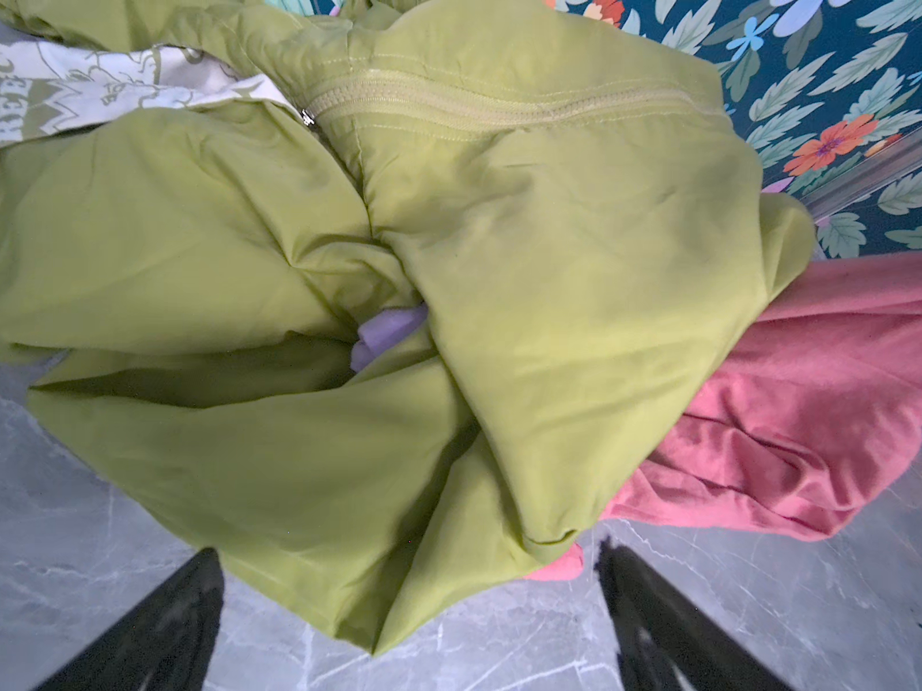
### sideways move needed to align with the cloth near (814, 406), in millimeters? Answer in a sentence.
The lateral offset of the cloth near (814, 406) from the gripper fingertips is 191 mm to the right.

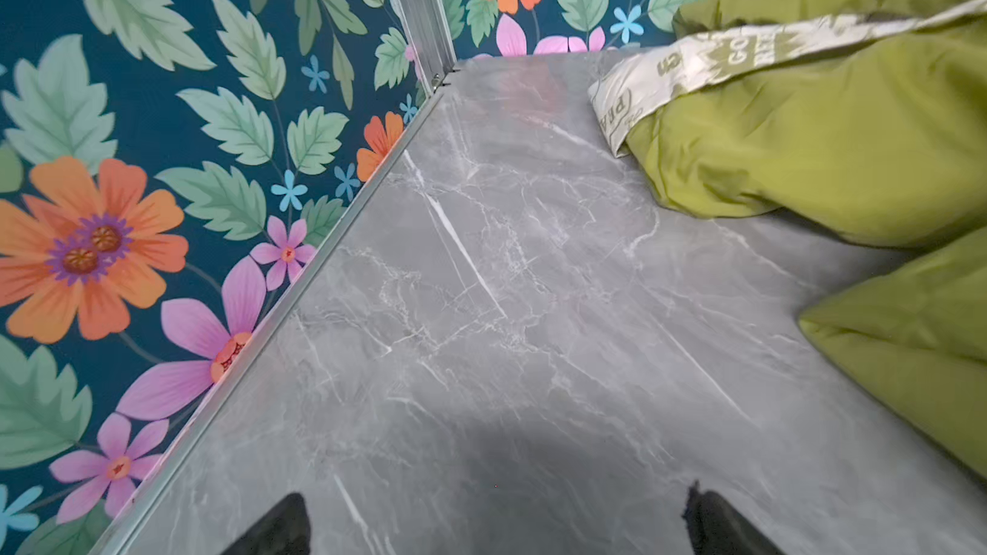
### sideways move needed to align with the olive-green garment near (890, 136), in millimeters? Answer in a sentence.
The lateral offset of the olive-green garment near (890, 136) from the gripper fingertips is 176 mm to the right.

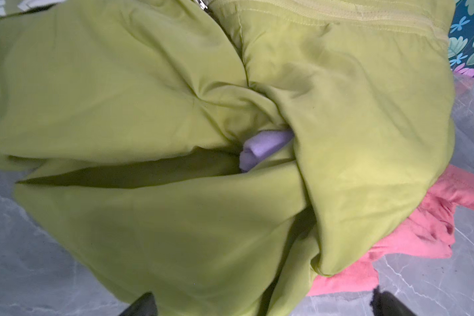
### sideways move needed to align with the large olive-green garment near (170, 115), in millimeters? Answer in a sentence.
The lateral offset of the large olive-green garment near (170, 115) from the gripper fingertips is 59 mm to the left.

